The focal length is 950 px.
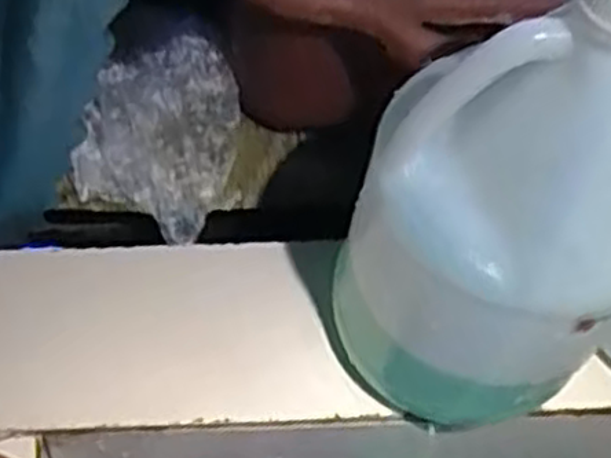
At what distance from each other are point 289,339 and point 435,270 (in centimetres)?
16.5

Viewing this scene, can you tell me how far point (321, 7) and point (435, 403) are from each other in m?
0.238

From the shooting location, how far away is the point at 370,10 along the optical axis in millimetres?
572

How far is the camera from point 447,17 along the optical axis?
59.7 centimetres

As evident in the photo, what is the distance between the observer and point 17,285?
1.922 feet

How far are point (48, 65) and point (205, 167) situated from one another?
19.0 cm

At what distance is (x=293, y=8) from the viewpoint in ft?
1.863

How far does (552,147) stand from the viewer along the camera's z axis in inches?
16.09

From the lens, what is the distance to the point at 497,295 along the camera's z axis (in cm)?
43.1

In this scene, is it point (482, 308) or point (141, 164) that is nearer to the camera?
point (482, 308)

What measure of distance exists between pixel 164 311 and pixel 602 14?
0.326 metres

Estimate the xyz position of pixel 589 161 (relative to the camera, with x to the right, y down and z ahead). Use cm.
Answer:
(11.3, -2.7, 40.5)

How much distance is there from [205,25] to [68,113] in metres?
0.180

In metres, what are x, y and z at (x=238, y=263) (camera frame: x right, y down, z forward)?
(-0.045, 0.022, 0.614)

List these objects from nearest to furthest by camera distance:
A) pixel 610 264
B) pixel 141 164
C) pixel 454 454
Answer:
pixel 610 264 → pixel 141 164 → pixel 454 454

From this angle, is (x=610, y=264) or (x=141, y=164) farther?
(x=141, y=164)

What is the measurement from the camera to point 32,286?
1.926 ft

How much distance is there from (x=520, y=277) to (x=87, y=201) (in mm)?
380

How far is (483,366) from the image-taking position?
1.588 feet

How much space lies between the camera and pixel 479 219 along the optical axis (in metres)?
0.432

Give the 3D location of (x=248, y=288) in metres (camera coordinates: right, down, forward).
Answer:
(-0.038, 0.038, 0.607)

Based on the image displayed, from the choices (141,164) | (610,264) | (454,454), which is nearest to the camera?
(610,264)

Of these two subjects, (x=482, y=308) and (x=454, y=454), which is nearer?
(x=482, y=308)
